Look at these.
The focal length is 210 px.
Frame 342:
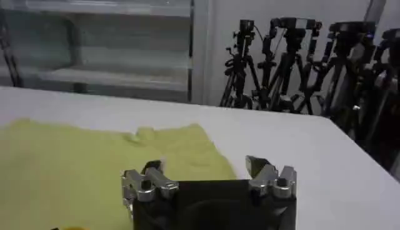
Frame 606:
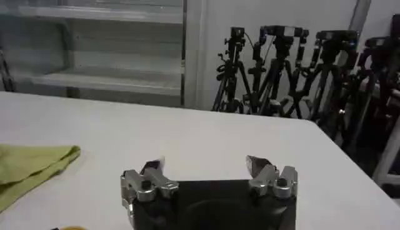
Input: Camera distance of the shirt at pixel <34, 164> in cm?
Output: Close to 36.6 cm.
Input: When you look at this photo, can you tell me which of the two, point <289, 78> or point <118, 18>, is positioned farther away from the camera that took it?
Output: I'd go with point <289, 78>.
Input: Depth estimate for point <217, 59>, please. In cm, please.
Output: It's 157.1 cm away.
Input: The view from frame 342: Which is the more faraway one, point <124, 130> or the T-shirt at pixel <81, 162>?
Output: Farther: point <124, 130>
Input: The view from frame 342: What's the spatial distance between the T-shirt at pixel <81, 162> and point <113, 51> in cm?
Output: Roughly 130.5 cm in a straight line.
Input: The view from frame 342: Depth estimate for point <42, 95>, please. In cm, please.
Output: 66.0 cm, roughly.
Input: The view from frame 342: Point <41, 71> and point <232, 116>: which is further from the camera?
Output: Looks like point <41, 71>.
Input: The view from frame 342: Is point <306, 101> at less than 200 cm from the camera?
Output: Yep.
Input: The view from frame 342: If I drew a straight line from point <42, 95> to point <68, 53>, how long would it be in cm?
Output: Estimated: 96.1 cm.
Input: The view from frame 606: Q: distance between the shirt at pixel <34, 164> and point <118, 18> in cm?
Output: Estimated: 89.8 cm.
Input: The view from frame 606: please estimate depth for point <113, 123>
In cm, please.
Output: Somewhere near 53.9 cm.
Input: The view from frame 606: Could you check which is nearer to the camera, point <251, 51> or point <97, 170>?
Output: Point <97, 170> is nearer the lens.
